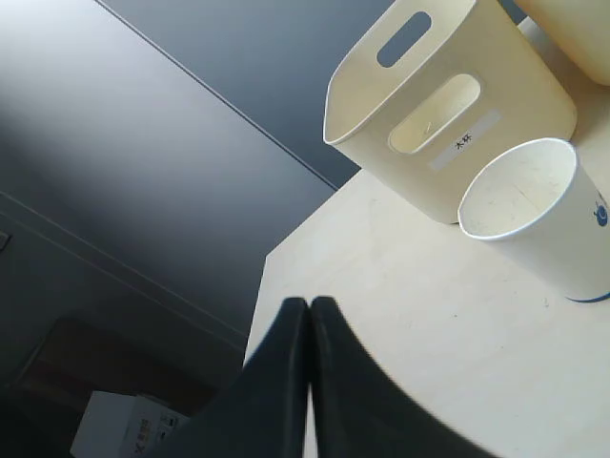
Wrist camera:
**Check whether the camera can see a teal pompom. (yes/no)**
no

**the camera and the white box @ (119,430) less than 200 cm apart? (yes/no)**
yes

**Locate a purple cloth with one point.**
not in frame

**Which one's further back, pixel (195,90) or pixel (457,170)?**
pixel (195,90)

